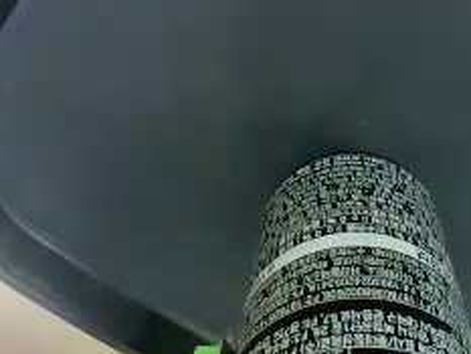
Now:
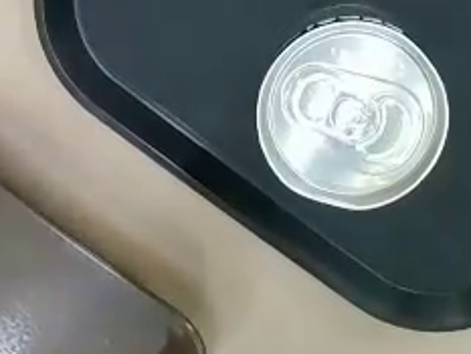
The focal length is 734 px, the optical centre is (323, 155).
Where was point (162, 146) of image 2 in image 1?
[113, 323]
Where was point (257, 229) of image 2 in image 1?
out of view
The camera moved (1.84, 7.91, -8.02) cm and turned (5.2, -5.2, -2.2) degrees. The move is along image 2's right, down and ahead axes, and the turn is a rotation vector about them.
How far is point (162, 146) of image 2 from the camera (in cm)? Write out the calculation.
In image 1: (113, 323)
Lens distortion: too large to triangulate
Estimated depth ≈ 31.5 cm
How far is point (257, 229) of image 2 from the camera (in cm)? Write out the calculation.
In image 1: out of view, so can't triangulate
Estimated depth ≈ 32.6 cm
